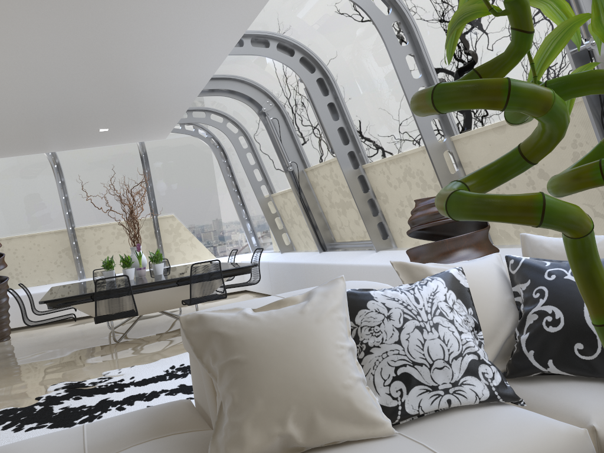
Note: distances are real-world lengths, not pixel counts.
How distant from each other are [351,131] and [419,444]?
4747 mm

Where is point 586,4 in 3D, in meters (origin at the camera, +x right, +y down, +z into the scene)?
(1.65, -1.28, 3.02)

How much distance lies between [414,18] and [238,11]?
1486 mm

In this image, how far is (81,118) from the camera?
21.8 ft

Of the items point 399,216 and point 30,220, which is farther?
point 30,220

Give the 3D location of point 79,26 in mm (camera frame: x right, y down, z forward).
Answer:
(-1690, -1520, 3969)

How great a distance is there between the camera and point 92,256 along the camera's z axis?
1011 cm

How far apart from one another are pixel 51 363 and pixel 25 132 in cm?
306

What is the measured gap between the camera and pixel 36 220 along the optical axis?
9807mm

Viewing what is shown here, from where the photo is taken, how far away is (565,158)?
12.1 ft

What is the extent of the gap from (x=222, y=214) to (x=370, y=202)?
4957 millimetres

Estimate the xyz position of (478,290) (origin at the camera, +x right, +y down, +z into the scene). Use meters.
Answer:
(0.71, 0.26, 2.09)

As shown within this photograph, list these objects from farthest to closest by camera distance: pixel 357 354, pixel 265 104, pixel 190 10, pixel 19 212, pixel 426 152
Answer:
pixel 19 212 > pixel 265 104 > pixel 426 152 > pixel 190 10 > pixel 357 354

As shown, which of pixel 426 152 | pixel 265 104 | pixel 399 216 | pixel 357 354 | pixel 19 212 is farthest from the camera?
pixel 19 212

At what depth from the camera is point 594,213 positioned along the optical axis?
3.67 m

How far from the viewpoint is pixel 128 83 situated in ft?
18.1

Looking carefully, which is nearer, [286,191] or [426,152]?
[426,152]

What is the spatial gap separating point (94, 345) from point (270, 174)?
12.2ft

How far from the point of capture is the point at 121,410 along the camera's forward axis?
3.82m

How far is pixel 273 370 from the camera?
5.24ft

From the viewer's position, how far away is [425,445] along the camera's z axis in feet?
5.00

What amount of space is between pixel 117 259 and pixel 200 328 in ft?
29.7

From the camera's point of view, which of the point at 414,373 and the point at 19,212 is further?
the point at 19,212
